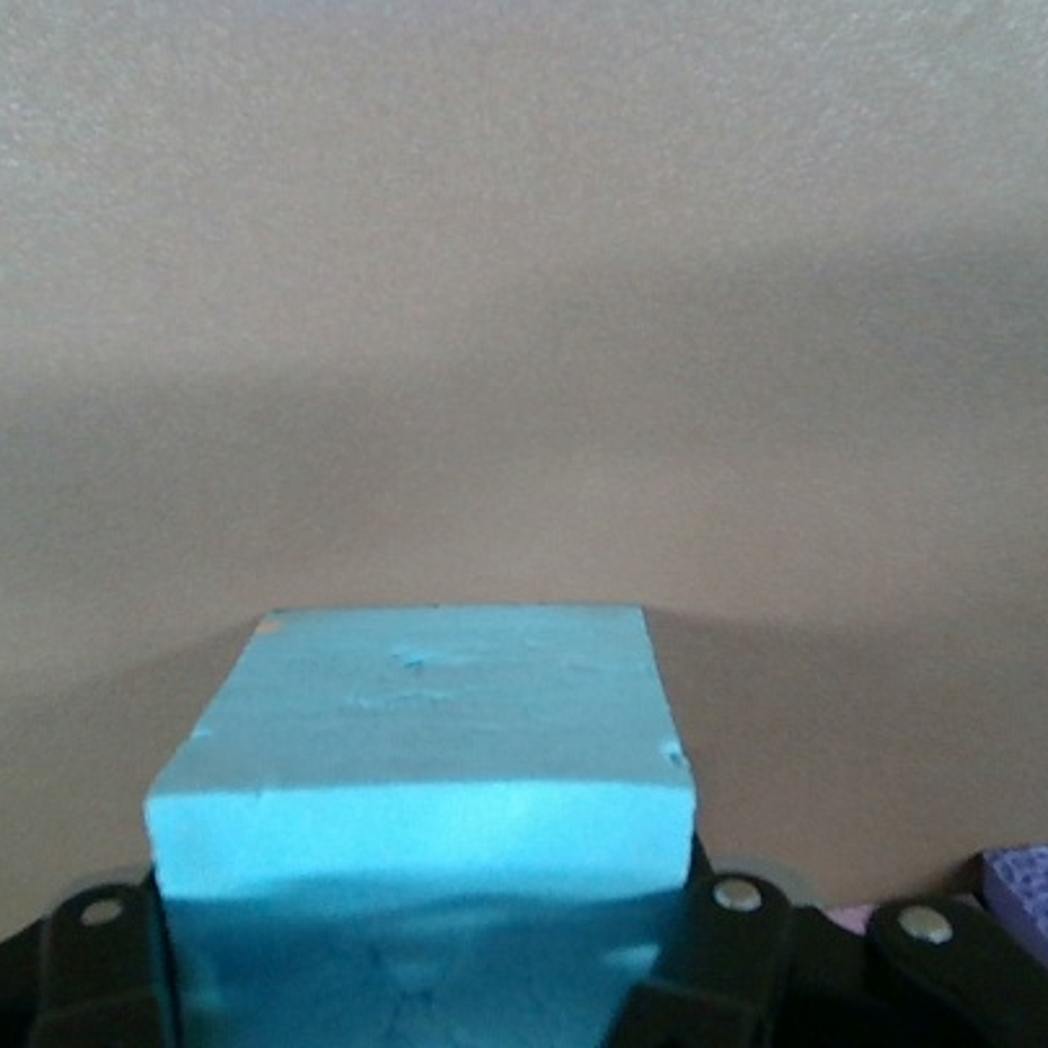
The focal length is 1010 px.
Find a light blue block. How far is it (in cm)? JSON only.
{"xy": [423, 813], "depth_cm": 10.7}
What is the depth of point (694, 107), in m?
0.150
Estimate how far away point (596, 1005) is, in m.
0.113
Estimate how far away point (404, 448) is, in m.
0.162
